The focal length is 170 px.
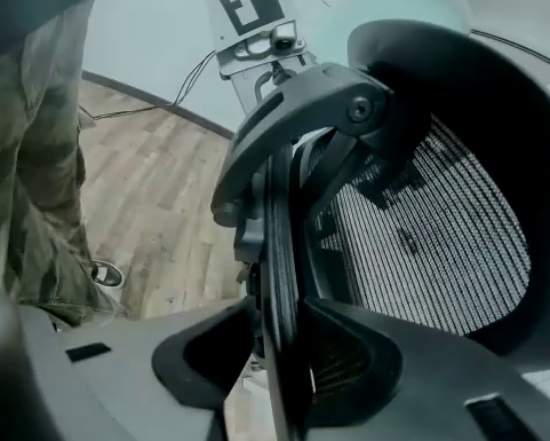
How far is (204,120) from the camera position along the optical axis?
1478mm

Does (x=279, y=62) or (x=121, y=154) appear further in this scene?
(x=121, y=154)

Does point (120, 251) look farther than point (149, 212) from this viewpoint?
No

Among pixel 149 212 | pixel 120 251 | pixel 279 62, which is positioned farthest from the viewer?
pixel 149 212

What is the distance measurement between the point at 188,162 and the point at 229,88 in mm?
787

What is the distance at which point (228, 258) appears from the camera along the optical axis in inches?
41.82

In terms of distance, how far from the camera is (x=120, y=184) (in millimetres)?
834

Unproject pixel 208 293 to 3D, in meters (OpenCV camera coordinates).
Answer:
(-0.368, 0.409, 0.891)

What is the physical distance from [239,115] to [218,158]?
0.50 m

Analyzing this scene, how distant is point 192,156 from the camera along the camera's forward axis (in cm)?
127.4

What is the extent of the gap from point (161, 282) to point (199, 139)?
124.1 centimetres

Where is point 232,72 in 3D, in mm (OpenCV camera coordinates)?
(-46, -158, 146)

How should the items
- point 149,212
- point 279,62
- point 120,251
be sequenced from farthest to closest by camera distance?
point 149,212 > point 120,251 > point 279,62

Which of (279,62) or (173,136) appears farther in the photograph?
(173,136)

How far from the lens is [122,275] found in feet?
2.21

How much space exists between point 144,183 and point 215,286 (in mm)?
785

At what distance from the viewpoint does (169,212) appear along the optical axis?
3.183 ft

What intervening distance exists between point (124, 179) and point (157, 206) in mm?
294

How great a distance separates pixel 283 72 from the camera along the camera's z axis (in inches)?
5.89

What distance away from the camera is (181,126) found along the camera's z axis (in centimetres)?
133.9

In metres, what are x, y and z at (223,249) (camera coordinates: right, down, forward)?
(-0.329, 0.185, 1.074)

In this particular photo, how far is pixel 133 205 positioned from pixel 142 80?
4.224 feet

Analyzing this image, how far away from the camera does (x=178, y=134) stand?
4.218 feet
